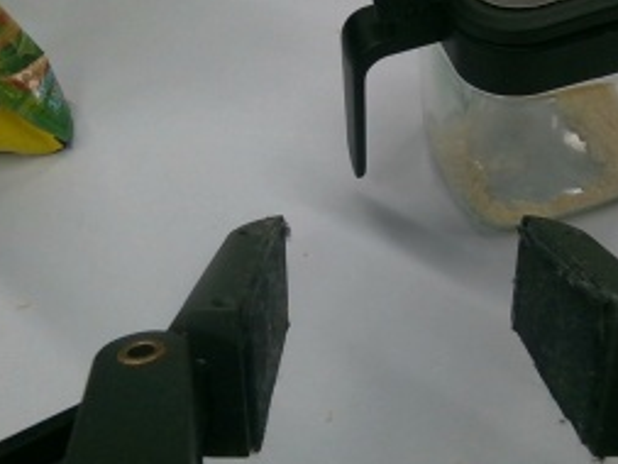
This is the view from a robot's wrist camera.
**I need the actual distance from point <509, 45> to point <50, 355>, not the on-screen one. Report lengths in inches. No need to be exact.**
7

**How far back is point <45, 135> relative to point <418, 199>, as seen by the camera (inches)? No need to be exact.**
2

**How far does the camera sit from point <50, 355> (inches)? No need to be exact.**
8

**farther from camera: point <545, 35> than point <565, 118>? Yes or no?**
no

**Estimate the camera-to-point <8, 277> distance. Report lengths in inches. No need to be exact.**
9

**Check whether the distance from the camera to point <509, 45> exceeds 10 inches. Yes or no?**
no

